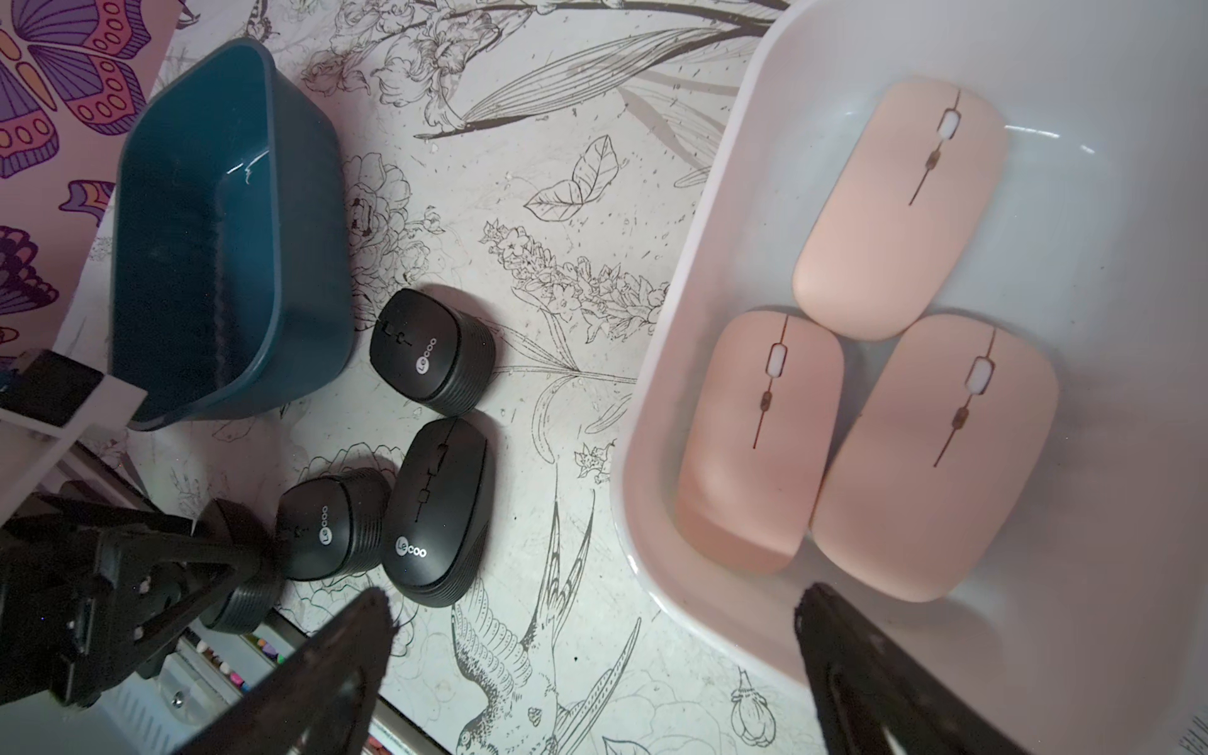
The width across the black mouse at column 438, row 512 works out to 5.8 cm.
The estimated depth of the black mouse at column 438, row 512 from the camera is 22.9 cm.
